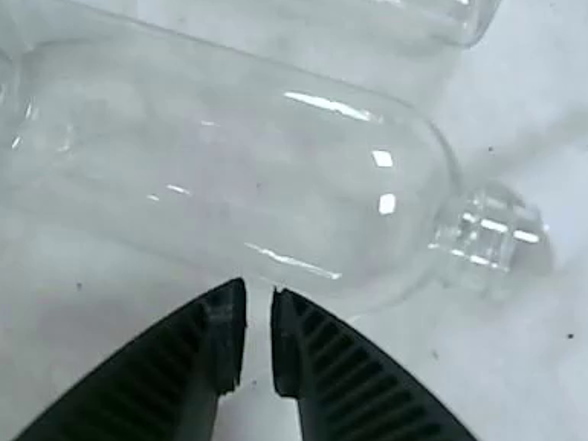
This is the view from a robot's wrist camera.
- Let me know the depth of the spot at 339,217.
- Around 6.1 inches.
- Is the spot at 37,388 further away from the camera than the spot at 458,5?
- No.
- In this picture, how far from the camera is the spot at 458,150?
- Around 6.3 inches.
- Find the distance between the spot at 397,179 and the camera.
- Around 6.2 inches.
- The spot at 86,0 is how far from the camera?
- Around 6.2 inches.
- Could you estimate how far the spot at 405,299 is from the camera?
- Around 6.0 inches.
